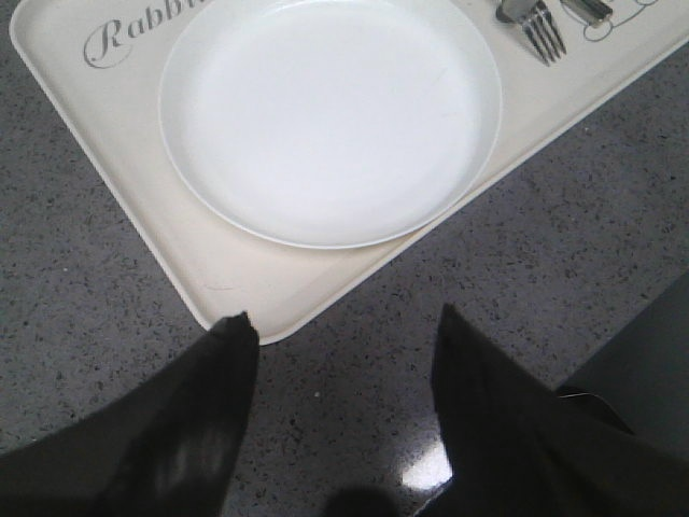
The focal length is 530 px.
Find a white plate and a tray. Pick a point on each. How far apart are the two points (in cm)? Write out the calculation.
White plate: pixel (328, 123), depth ≈ 30.5 cm
Tray: pixel (94, 53), depth ≈ 32.7 cm
Offset across the image ≈ 15.2 cm
Depth offset = 32.7 - 30.5 = 2.2 cm
Distance = √(offset across the image² + depth offset²) = √(15.2² + 2.2²) = 15.4 cm
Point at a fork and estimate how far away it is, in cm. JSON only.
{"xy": [542, 31], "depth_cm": 32.4}
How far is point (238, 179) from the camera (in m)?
0.291
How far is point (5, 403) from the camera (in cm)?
24.9
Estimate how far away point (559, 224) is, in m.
0.285
